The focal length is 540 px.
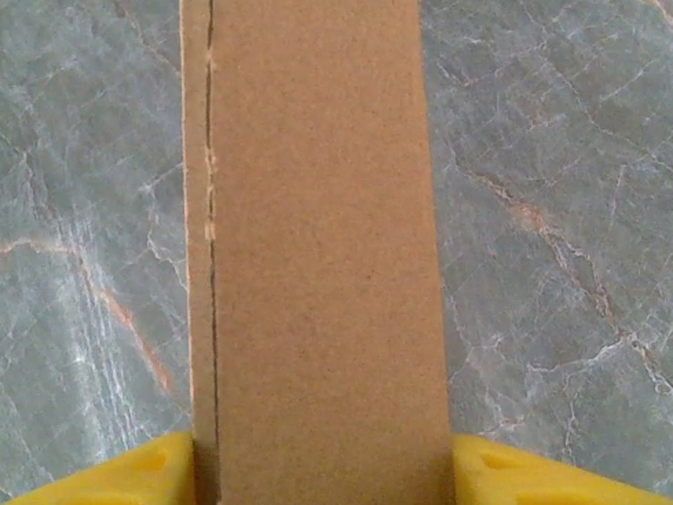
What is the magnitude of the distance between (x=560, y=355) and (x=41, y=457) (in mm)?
222

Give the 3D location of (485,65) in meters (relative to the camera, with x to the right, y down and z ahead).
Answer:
(0.064, -0.081, 0.235)

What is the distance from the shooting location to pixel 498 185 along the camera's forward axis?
8.97 inches

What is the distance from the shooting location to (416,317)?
0.090 m

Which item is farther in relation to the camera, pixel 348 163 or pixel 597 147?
pixel 597 147

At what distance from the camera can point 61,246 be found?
0.237m

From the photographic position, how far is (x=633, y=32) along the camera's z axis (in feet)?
0.764

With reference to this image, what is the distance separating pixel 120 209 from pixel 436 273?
0.186m

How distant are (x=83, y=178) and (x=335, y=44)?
0.186 metres

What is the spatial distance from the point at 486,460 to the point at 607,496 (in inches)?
0.67

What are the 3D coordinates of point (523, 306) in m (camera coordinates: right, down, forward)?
(0.076, 0.022, 0.221)

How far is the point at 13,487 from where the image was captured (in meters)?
0.225

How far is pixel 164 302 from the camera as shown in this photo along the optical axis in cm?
23.1

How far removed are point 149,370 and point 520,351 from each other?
15.5 cm

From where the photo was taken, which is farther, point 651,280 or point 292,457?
point 651,280

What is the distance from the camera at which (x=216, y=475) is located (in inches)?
3.23

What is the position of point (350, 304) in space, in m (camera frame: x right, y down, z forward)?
(0.002, 0.008, 0.087)

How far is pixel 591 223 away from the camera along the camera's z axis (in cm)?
22.3

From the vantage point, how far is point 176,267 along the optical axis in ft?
0.763

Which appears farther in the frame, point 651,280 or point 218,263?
point 651,280

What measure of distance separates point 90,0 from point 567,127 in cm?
22.6
